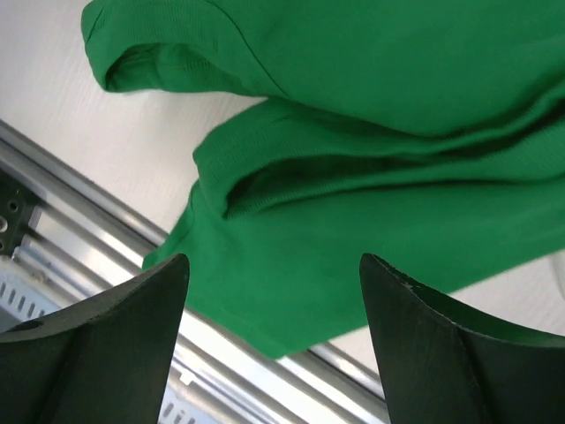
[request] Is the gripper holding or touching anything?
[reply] The gripper's fingers are open and don't appear to be holding anything.
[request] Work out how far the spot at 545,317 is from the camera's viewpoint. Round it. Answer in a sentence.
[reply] The estimated depth of the spot at 545,317 from the camera is 22 centimeters.
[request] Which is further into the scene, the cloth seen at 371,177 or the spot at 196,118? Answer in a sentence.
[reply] Depth comparison of the cloth seen at 371,177 and the spot at 196,118: the farther is the spot at 196,118.
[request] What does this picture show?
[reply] A piece of green fabric lies folded and crumpled on a pale surface beside metal rails, with two dark gripper fingers at the bottom of the view.
